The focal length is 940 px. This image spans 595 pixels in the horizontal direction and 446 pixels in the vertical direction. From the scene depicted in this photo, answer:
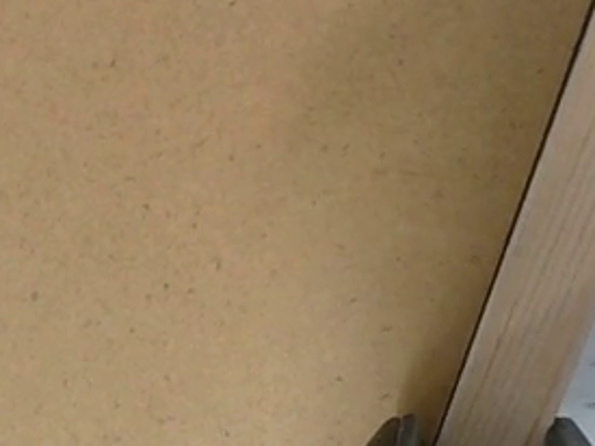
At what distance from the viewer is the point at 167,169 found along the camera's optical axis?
0.155 metres

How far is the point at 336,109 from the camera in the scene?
14.7cm

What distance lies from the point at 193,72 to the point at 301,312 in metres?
0.041

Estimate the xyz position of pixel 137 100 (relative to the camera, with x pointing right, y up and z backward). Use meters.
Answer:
(-0.024, 0.018, -0.155)

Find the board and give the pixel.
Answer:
[57,117]

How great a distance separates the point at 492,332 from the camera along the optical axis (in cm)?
13.6

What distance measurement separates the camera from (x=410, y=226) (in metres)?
0.148

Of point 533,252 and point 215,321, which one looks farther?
point 215,321

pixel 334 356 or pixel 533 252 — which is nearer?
pixel 533 252

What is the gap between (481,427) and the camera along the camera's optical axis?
13.8 cm

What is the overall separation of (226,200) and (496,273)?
0.045 m

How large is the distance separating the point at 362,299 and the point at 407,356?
0.012 m

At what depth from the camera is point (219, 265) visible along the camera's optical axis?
0.513ft

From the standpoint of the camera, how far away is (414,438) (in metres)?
0.134

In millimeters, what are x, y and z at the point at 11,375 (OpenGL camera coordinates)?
(-47, -26, -169)

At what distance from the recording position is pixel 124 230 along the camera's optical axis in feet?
0.522

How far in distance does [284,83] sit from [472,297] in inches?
1.73
